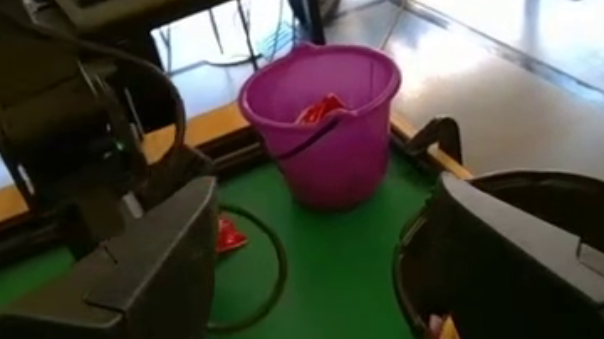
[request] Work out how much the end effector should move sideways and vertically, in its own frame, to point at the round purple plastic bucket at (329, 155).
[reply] 3.7 centimeters to the right and 17.2 centimeters down
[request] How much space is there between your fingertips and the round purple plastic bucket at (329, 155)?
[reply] 41.5 centimeters
